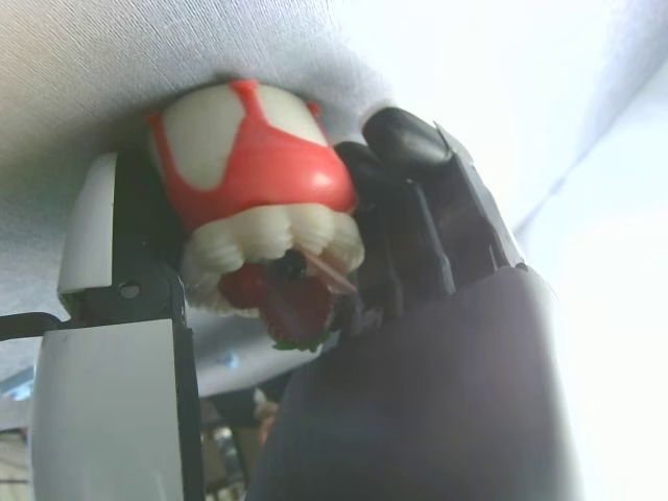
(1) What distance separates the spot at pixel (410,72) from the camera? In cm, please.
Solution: Maybe 12.3 cm.
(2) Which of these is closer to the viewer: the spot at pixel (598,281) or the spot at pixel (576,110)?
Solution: The spot at pixel (576,110) is closer.
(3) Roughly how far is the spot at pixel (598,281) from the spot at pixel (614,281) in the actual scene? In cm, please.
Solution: Approximately 2.3 cm.
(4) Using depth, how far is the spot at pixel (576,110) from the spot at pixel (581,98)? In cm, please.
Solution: Roughly 1.1 cm.
